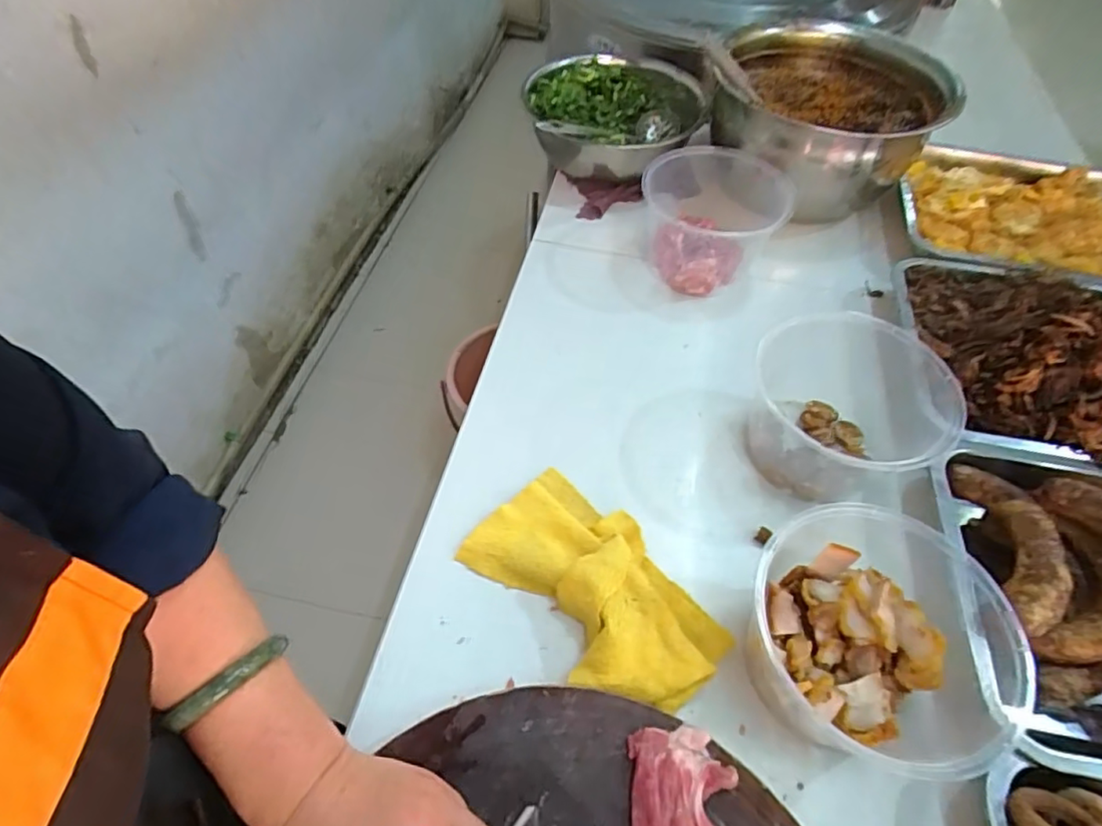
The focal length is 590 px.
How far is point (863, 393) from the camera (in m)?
0.50
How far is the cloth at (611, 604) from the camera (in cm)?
47.1
